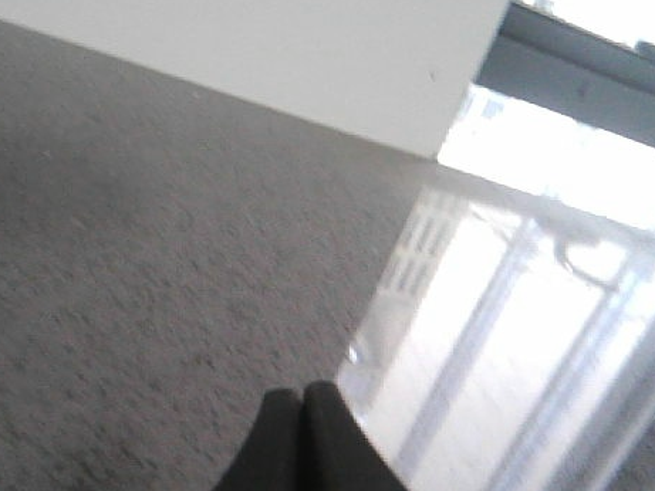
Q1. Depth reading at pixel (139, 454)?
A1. ~7.8 inches

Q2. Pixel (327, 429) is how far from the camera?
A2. ~3.7 inches

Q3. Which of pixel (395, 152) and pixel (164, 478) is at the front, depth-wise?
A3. pixel (164, 478)

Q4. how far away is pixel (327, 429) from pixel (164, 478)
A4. ~4.7 inches

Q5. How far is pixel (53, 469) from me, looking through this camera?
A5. ~7.2 inches

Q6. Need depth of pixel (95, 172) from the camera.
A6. ~13.6 inches

